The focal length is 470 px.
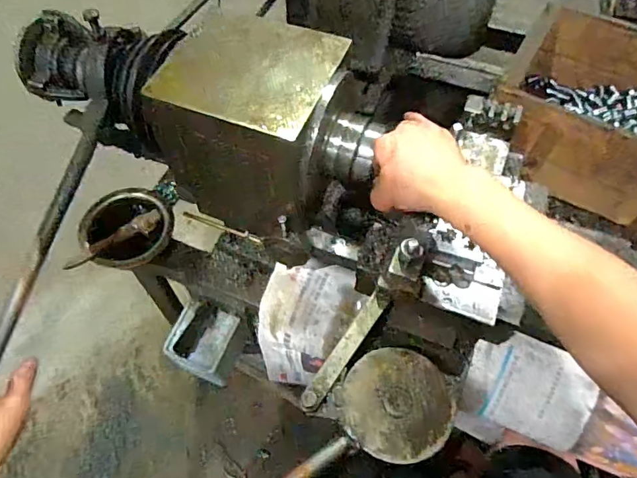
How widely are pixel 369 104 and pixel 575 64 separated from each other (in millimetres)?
362

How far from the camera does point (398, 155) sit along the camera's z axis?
1.385 ft

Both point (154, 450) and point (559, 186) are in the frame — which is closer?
point (559, 186)

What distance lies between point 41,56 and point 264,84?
31.4 centimetres

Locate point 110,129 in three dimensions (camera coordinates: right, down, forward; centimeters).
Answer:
(-25.9, -13.6, 56.2)

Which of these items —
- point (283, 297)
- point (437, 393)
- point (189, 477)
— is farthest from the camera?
point (189, 477)

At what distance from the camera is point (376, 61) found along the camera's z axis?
677 millimetres

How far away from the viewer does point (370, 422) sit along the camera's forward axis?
42.6cm

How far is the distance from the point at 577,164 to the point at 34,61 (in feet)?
2.429

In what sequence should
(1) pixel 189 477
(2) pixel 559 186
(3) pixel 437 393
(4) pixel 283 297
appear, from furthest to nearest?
(1) pixel 189 477 > (2) pixel 559 186 > (4) pixel 283 297 > (3) pixel 437 393

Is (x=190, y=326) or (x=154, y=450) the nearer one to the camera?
(x=190, y=326)

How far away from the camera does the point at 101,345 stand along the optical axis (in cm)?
131.7

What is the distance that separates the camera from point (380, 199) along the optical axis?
1.470 feet

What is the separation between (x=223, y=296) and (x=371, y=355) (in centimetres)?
30.9

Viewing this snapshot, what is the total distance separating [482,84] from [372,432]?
73.0 cm

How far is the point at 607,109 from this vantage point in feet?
2.531

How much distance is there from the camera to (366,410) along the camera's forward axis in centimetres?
43.1

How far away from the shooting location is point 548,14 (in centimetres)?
75.8

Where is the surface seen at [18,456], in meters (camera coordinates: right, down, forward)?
(-0.779, 0.564, 1.167)

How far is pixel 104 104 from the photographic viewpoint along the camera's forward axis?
1.830 ft

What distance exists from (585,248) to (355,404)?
231 mm

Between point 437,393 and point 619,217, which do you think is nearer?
point 437,393

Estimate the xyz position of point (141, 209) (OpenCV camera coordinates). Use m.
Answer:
(-0.269, -0.045, 0.691)
